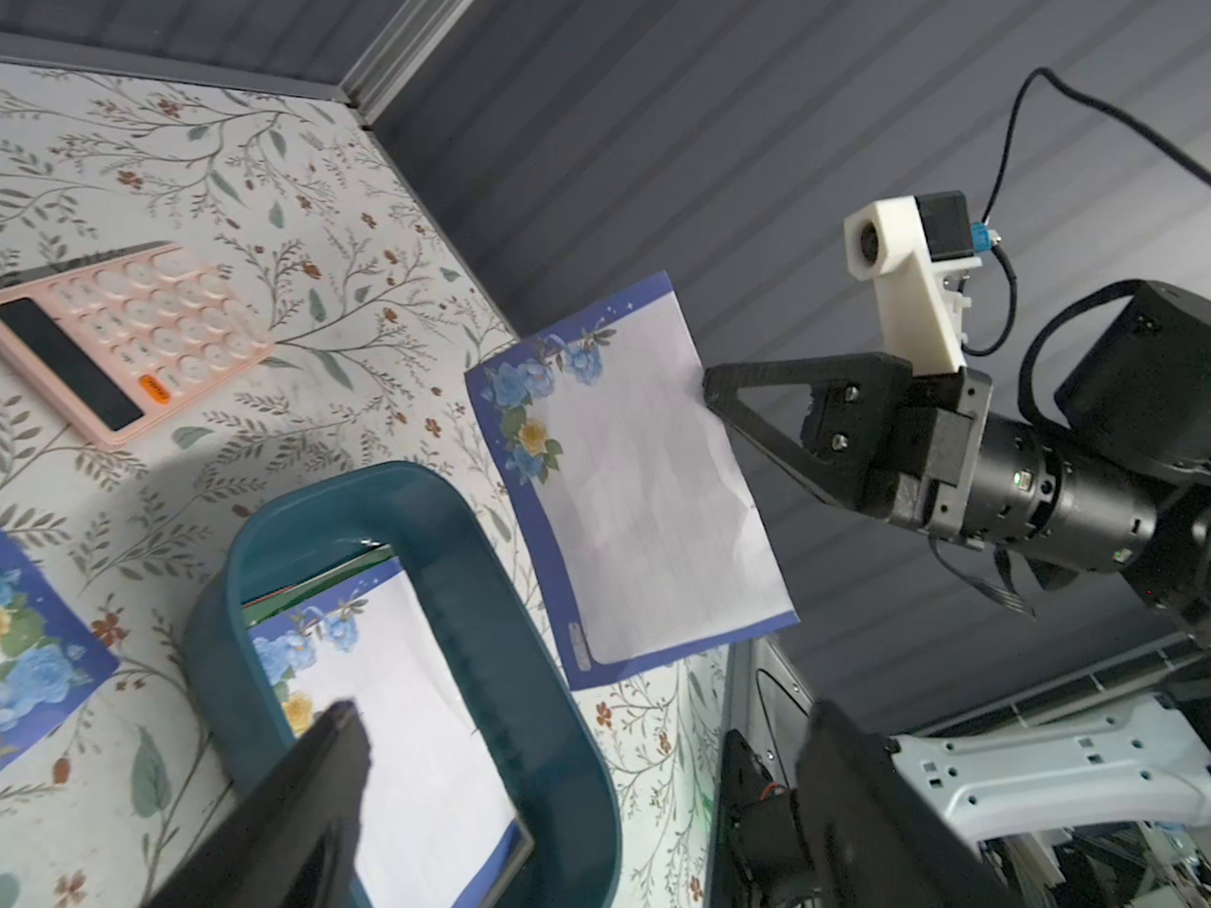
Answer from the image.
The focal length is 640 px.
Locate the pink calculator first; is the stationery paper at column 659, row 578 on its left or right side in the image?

Right

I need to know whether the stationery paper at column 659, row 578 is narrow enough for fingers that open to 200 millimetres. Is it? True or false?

True

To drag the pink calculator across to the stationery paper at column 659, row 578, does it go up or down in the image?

Down

